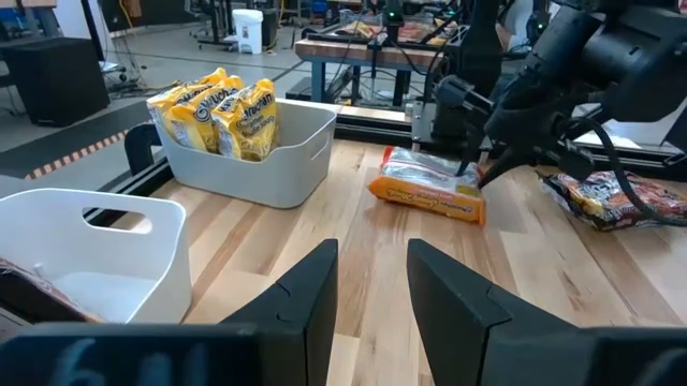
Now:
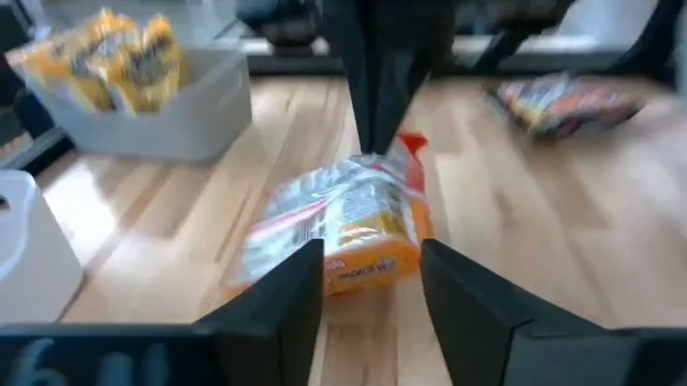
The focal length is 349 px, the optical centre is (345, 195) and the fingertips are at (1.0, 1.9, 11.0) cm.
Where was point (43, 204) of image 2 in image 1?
[185, 231]
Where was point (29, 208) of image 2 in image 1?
[180, 234]
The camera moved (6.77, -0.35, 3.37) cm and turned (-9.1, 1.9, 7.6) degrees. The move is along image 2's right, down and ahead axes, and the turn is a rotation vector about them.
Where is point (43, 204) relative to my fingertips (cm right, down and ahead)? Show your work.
Same point in image 1: (185, 231)
Lens distortion: small
With the camera's turn undone = (185, 231) rotated by (9.1, -1.9, -7.6) degrees = (175, 197)
Shift in x = 175 - 43 = 132 px
Pixels from centre = 175 - 345 = -170 px
Depth = (focal length · move right - pixels from centre · move ahead) / shift = (349 · 6.77 - (-170) · 3.37) / 132 = (2362.73 - (-572.9)) / 132 = 2935.63 / 132 = 22.2 cm
Right of the camera ≈ -19.5 cm
Down from the camera ≈ 0.5 cm
Offset = (right, down, depth) - fingertips = (-19.5, 0.5, 22.2) - (1.0, 1.9, 11.0) = (-20.5, -1.4, 11.2) cm
Is that point where the fingertips would close? no
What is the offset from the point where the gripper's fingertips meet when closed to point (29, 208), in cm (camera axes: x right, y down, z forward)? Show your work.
Same point in image 1: (180, 234)
Lens distortion: small
With the camera's turn undone = (180, 234) rotated by (9.1, -1.9, -7.6) degrees = (170, 201)
Shift in x = 170 - 29 = 141 px
Pixels from centre = 170 - 345 = -175 px
Depth = (focal length · move right - pixels from centre · move ahead) / shift = (349 · 6.77 - (-175) · 3.37) / 141 = (2362.73 - (-589.75)) / 141 = 2952.48 / 141 = 20.9 cm
Right of the camera ≈ -19.2 cm
Down from the camera ≈ 0.8 cm
Offset = (right, down, depth) - fingertips = (-19.2, 0.8, 20.9) - (1.0, 1.9, 11.0) = (-20.2, -1.1, 9.9) cm
Is that point where the fingertips would close? no
